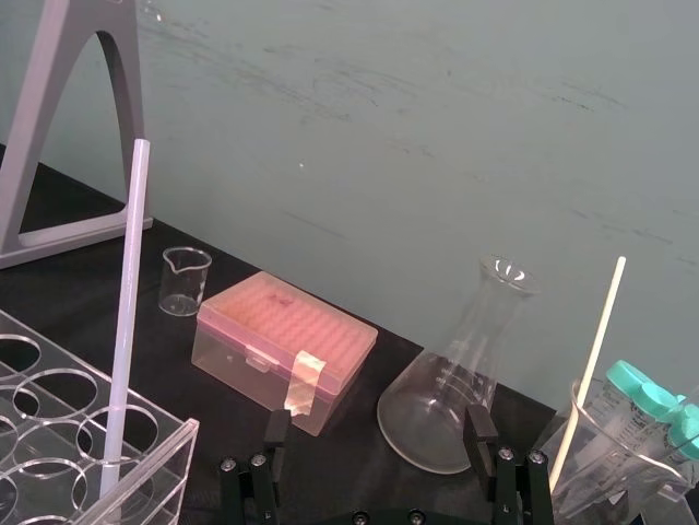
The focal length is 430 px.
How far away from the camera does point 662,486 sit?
0.240 metres

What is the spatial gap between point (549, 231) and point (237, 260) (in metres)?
0.437

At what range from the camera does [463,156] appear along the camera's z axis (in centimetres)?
62.6

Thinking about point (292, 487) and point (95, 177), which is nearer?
point (292, 487)

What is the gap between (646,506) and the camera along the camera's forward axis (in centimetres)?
26.7

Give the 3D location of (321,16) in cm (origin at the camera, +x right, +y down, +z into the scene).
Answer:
(-4.7, -37.3, 63.1)

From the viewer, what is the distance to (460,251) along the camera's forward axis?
66.9cm

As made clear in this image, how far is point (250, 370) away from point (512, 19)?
0.548 m

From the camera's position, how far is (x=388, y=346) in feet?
1.430

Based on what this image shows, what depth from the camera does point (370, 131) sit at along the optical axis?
659mm

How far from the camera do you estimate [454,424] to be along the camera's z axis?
308 mm

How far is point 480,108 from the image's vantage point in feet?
1.969

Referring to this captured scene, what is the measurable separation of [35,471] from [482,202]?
1.915ft

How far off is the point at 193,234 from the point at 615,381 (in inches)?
29.53

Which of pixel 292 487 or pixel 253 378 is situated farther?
pixel 253 378

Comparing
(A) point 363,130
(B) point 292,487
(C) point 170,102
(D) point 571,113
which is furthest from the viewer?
(C) point 170,102

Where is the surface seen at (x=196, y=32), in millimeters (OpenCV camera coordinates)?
(-259, -389, 700)

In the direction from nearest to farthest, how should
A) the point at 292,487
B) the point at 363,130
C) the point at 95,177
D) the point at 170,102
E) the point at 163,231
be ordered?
the point at 292,487, the point at 163,231, the point at 363,130, the point at 170,102, the point at 95,177

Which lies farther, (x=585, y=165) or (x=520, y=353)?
(x=520, y=353)

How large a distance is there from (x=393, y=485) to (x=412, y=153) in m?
0.485

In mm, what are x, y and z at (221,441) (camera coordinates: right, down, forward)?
(-86, 111, 277)

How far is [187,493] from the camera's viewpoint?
241mm

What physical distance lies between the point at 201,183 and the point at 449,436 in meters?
0.652
